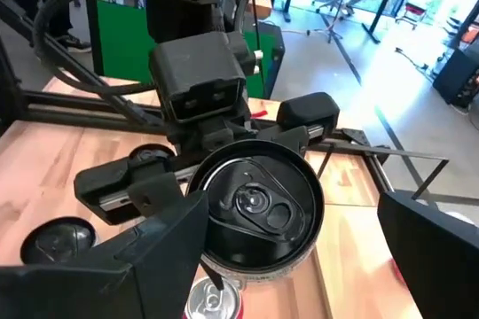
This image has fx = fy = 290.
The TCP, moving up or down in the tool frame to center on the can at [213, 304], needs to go 0.17 metres down.
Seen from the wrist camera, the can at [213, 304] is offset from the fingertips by 0.07 metres to the left.
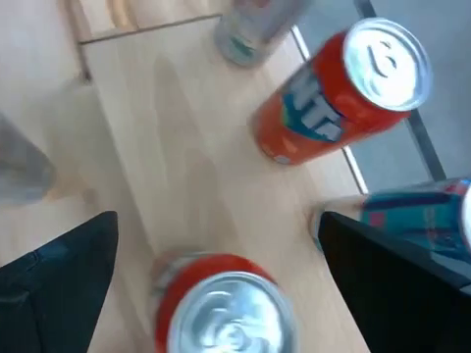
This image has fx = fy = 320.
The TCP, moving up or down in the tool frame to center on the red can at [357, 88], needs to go 0.04 metres up.
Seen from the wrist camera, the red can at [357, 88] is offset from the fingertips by 0.07 metres to the right.
